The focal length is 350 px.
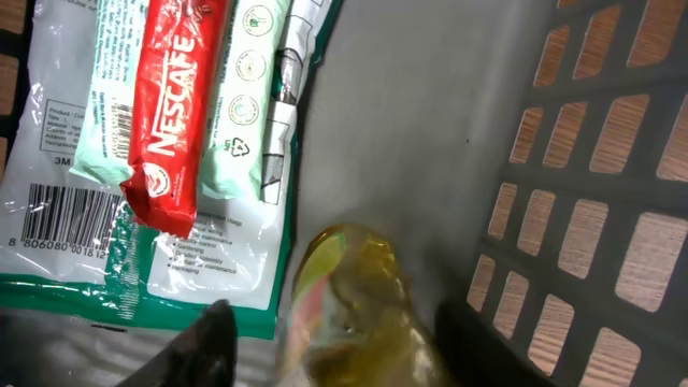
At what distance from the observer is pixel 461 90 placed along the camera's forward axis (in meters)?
0.174

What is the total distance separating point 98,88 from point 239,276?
102 mm

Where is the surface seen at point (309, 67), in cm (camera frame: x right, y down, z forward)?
(-1.7, -5.9, 16.2)

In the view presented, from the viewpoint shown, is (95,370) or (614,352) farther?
(95,370)

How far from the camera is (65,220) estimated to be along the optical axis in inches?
6.22

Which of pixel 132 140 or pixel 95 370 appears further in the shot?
pixel 95 370

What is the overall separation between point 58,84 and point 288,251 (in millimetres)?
124

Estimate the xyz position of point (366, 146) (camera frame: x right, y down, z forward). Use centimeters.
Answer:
(1.1, -2.4, 17.6)

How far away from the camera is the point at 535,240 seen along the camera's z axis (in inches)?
5.42

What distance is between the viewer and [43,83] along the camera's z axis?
0.147m

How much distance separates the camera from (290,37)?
0.153 m

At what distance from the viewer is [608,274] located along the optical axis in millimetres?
106

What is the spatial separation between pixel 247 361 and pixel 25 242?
0.398ft

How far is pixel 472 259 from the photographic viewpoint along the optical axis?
0.582ft

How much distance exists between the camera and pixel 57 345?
18.9 cm

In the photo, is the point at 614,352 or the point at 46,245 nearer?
the point at 614,352

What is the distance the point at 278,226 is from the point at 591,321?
0.127 meters
